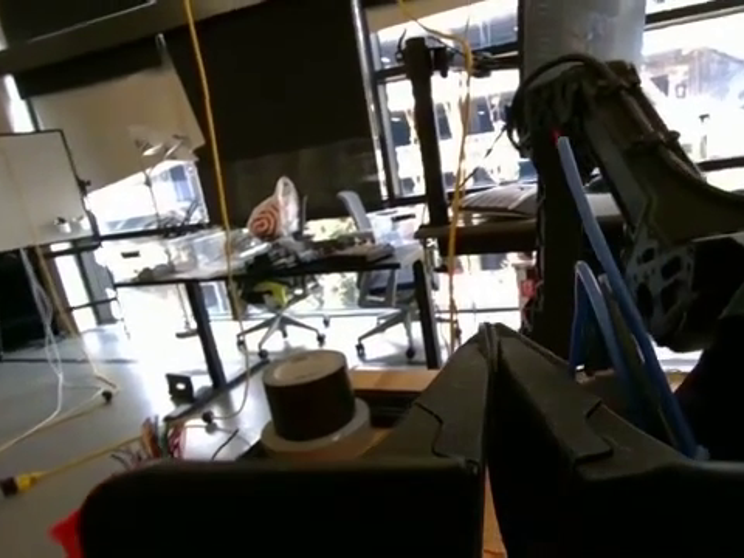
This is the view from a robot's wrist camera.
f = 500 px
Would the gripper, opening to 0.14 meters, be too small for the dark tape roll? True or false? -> false
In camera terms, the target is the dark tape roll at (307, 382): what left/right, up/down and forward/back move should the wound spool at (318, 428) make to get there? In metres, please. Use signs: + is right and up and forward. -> [-0.010, 0.057, -0.010]
